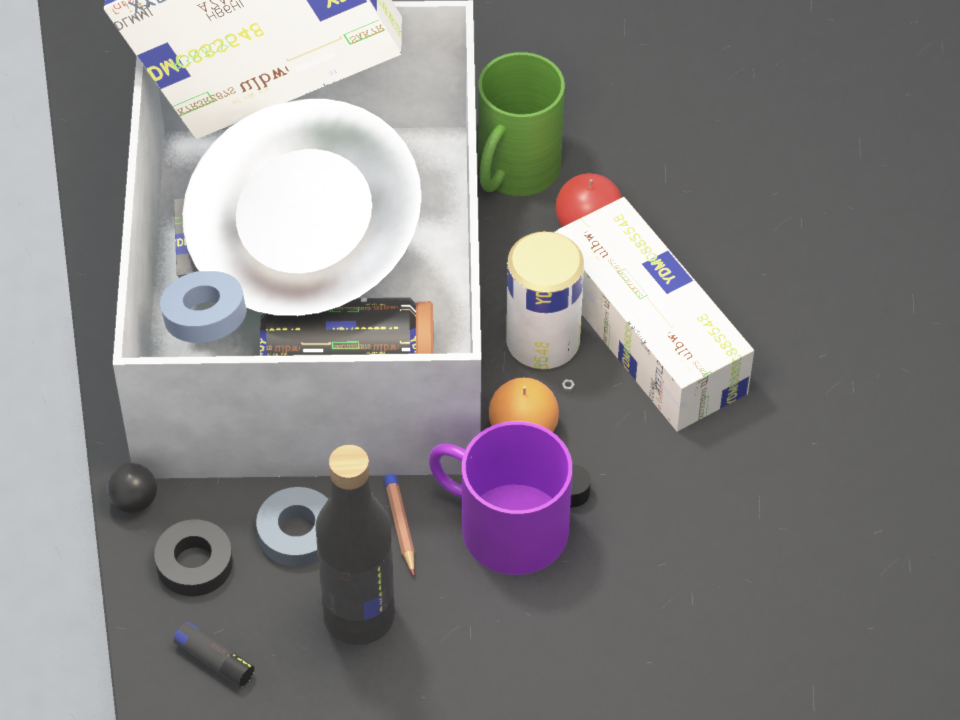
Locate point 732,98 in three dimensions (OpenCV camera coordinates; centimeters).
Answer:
(24.3, -25.2, 256.7)

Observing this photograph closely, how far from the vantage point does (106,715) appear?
297.2 centimetres

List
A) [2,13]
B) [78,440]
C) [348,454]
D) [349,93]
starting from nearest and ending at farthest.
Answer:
1. [348,454]
2. [349,93]
3. [78,440]
4. [2,13]

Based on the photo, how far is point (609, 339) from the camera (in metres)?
2.382

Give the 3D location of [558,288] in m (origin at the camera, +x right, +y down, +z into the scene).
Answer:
(0.067, -0.061, 2.283)

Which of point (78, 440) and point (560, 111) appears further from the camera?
point (78, 440)

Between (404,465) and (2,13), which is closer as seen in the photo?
(404,465)

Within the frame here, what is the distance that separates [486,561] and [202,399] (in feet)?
0.904

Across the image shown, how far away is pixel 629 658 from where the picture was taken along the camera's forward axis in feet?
7.243

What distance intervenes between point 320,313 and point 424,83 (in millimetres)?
301

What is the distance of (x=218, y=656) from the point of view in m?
2.184

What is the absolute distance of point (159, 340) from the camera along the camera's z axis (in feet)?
7.851

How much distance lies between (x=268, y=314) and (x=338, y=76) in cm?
22.0

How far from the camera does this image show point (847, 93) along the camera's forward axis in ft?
8.437

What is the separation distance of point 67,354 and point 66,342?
1.8 centimetres

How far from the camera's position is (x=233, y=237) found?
7.604 ft

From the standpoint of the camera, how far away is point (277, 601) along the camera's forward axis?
223.9 cm
